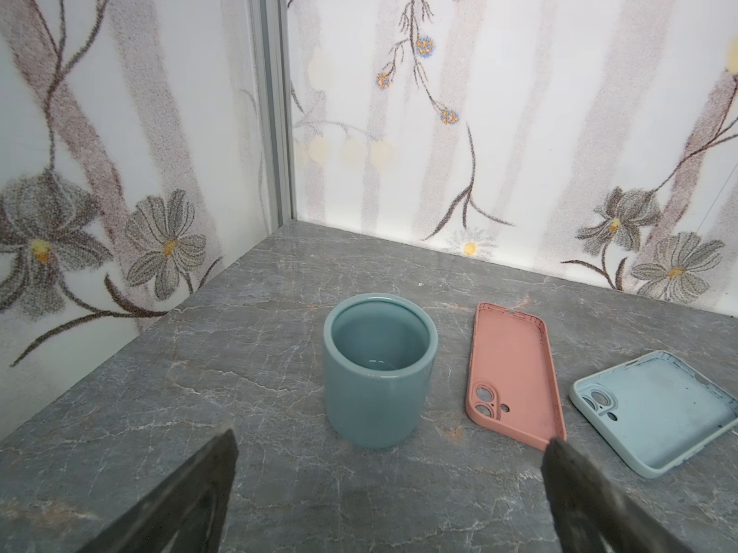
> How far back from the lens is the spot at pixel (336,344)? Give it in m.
approximately 0.223 m
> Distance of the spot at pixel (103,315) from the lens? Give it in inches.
approximately 12.1 in
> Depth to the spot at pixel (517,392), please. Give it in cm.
approximately 25.9 cm
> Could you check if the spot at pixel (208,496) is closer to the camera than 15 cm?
yes
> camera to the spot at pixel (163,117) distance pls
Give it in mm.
approximately 320 mm
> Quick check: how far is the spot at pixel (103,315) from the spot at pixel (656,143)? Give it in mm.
approximately 642 mm
